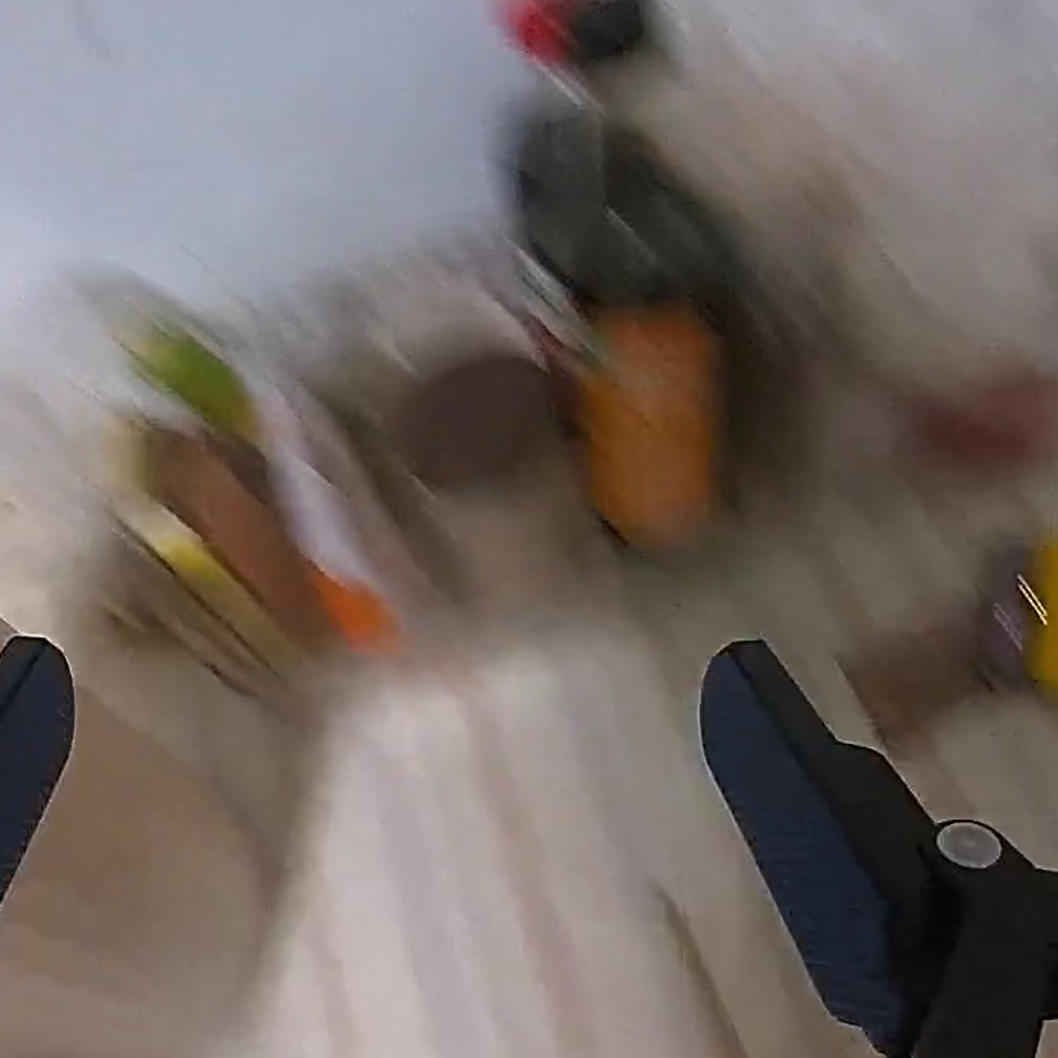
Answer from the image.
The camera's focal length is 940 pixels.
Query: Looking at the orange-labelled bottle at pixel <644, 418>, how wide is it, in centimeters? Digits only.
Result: 4.9
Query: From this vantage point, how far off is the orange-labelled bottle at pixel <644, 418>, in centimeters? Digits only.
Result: 30.8
